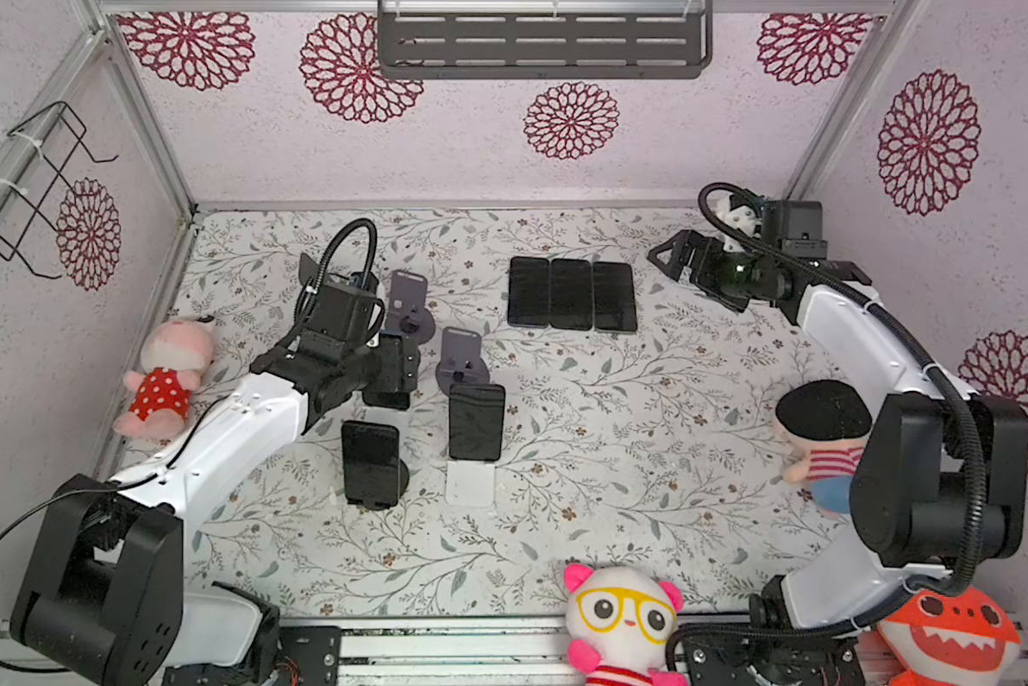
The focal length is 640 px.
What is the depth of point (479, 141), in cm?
118.5
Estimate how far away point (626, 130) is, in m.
1.17
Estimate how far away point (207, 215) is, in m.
1.24
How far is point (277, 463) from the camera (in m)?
0.92
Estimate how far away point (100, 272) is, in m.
1.01
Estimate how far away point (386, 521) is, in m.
0.86
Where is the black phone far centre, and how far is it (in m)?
(530, 280), 1.130 m
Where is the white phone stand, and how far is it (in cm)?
(468, 484), 89.2 cm
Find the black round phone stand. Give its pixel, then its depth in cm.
(403, 477), 90.1 cm
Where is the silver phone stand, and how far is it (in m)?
(399, 418), 0.947 m
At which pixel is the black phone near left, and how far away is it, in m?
(372, 472), 0.973 m
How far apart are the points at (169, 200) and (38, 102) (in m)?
0.40
